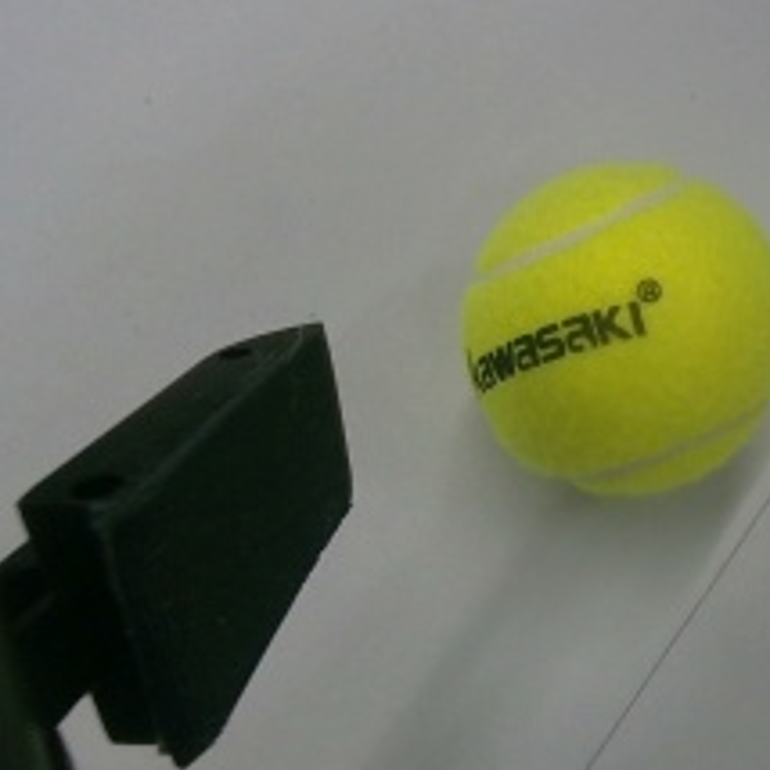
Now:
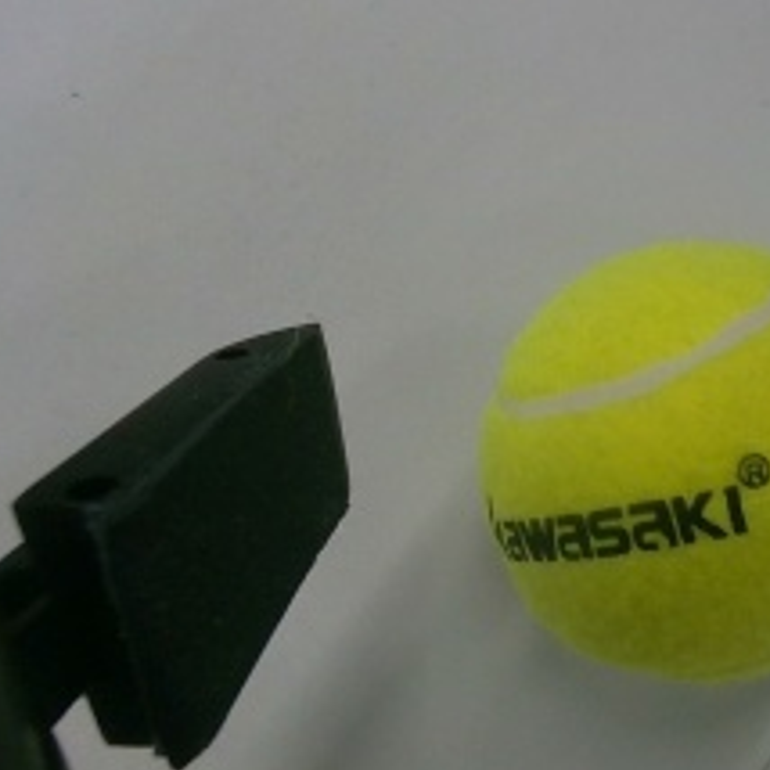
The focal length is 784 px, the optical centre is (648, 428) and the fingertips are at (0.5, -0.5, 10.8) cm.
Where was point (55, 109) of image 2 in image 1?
[131, 113]
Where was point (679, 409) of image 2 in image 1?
[596, 252]
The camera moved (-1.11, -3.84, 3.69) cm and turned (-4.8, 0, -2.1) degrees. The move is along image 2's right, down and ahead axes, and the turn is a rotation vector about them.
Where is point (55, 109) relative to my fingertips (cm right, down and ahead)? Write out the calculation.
In image 1: (131, 113)
Lens distortion: small
Without the rotation = (131, 113) rotated by (4.8, 0, 2.1) degrees = (124, 14)
Shift in y = 14 - 109 = -95 px
Pixels from centre = 14 - 428 = -414 px
Depth = (focal length * move down - pixels from centre * move ahead) / shift = (784 * (-3.84) - (-414) * 3.69) / (-95) = (-3010.56 - (-1527.66)) / (-95) = -1482.9 / (-95) = 15.6 cm
Right of the camera = (x - centre x) * depth / focal length = (55 - 648) * 15.6 / 784 = -11.8 cm
Down from the camera = (y - centre y) * depth / focal length = (109 - 428) * 15.6 / 784 = -6.3 cm
Offset = (right, down, depth) - fingertips = (-11.8, -6.3, 15.6) - (0.5, -0.5, 10.8) = (-12.3, -5.8, 4.8) cm
Between the fingers? no
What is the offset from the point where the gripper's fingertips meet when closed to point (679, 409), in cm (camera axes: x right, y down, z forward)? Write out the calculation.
In image 1: (596, 252)
Lens distortion: small
Without the rotation = (596, 252) rotated by (4.8, 0, 2.1) degrees = (603, 180)
Shift in y = 180 - 409 = -229 px
Pixels from centre = 180 - 428 = -248 px
Depth = (focal length * move down - pixels from centre * move ahead) / shift = (784 * (-3.84) - (-248) * 3.69) / (-229) = (-3010.56 - (-915.12)) / (-229) = -2095.44 / (-229) = 9.2 cm
Right of the camera = (x - centre x) * depth / focal length = (679 - 648) * 9.2 / 784 = 0.4 cm
Down from the camera = (y - centre y) * depth / focal length = (409 - 428) * 9.2 / 784 = -0.2 cm
Offset = (right, down, depth) - fingertips = (0.4, -0.2, 9.2) - (0.5, -0.5, 10.8) = (-0.1, 0.3, -1.6) cm
Between the fingers? yes
